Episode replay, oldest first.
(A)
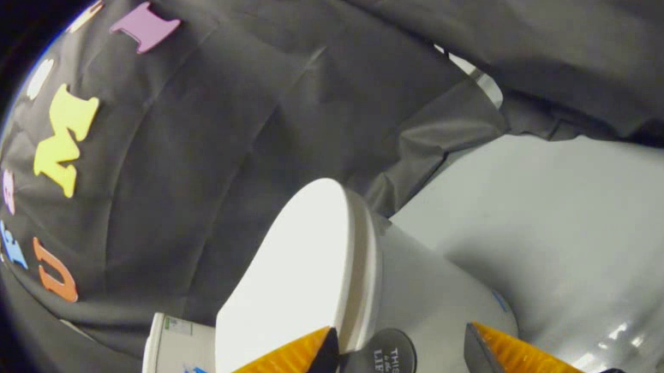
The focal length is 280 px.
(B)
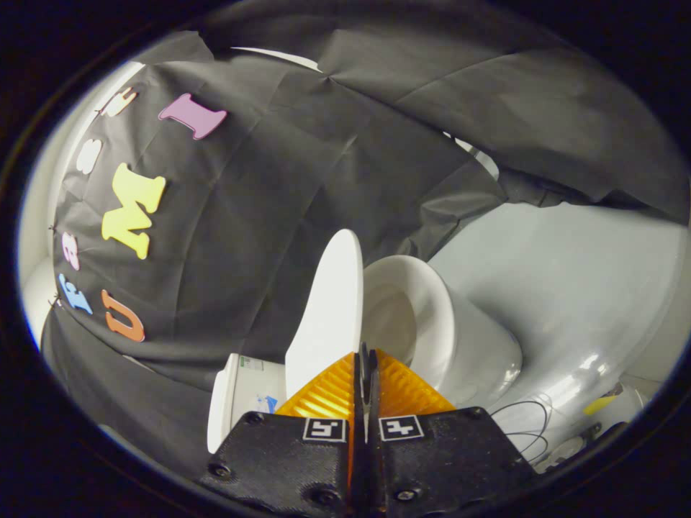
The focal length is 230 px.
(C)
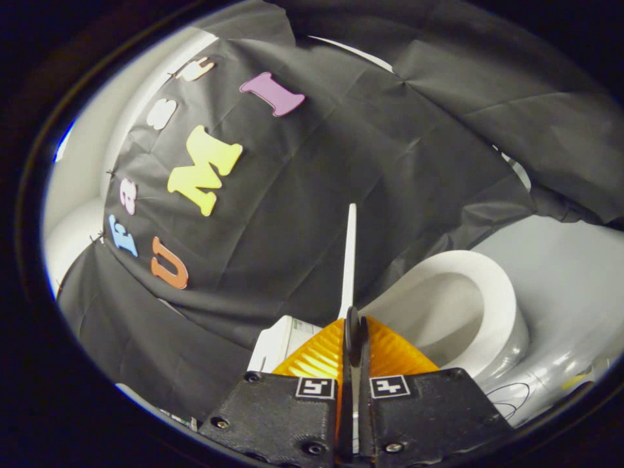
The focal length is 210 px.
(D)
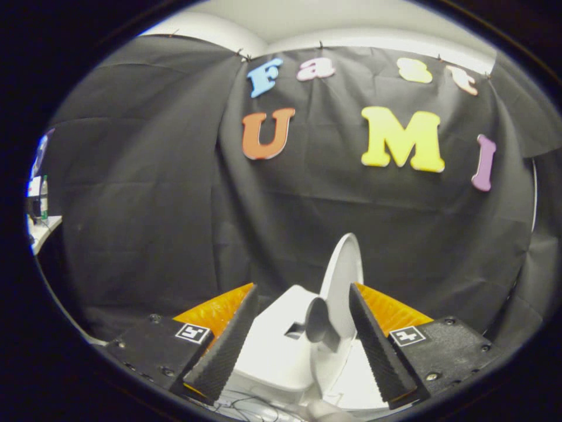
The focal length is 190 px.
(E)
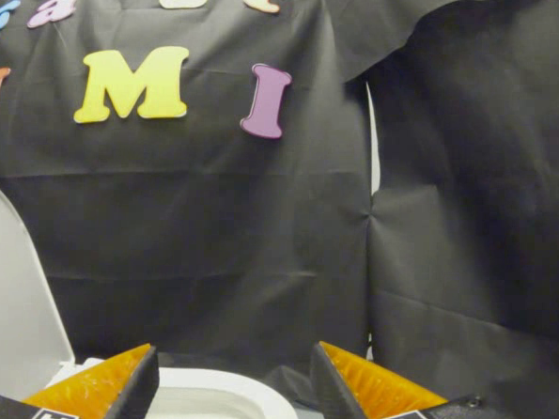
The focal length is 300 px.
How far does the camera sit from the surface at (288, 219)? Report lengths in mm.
1105
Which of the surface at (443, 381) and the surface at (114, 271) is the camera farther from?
surface at (114, 271)
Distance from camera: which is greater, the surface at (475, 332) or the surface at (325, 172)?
surface at (325, 172)
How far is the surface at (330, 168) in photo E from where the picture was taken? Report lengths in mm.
1080
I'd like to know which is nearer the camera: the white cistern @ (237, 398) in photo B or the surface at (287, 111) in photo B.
white cistern @ (237, 398) in photo B
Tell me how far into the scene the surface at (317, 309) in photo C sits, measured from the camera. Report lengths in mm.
1172
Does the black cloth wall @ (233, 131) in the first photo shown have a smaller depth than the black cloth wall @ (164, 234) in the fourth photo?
yes
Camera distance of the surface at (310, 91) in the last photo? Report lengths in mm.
1088
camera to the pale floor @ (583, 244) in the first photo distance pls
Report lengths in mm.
297
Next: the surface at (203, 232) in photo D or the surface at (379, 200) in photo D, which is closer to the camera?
surface at (379, 200) in photo D
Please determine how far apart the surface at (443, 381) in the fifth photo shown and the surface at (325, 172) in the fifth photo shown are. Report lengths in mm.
878
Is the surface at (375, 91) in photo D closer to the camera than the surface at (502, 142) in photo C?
no
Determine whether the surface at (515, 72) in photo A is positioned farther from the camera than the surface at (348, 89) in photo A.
no
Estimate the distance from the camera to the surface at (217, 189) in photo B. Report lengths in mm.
777
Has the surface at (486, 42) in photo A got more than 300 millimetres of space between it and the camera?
yes
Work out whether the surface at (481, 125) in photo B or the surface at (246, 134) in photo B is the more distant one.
surface at (246, 134) in photo B
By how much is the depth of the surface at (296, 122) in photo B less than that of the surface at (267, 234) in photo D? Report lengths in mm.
334
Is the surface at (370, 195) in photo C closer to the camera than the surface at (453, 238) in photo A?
no
